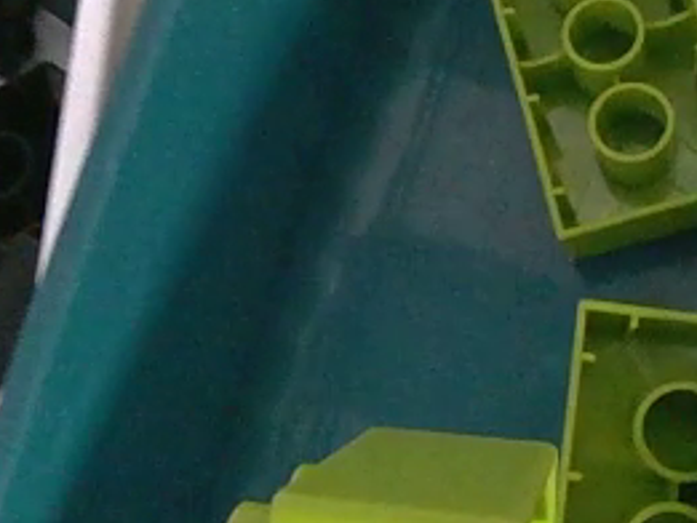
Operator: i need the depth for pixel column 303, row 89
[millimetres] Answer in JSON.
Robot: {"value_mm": 180}
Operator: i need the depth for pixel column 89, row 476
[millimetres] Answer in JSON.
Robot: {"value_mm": 152}
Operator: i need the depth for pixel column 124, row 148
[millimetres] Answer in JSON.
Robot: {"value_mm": 143}
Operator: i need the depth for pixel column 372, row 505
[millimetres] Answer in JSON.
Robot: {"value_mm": 76}
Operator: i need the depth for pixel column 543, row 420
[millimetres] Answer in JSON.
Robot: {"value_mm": 182}
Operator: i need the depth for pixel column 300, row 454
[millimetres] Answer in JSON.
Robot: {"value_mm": 190}
